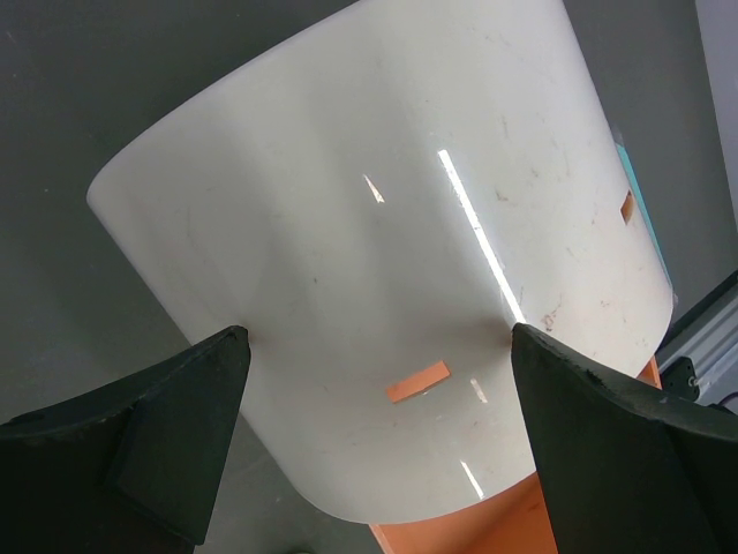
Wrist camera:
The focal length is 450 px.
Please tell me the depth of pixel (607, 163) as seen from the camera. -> 17.0 centimetres
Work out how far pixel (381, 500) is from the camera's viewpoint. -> 17.0 centimetres
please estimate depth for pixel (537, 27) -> 14.8 centimetres
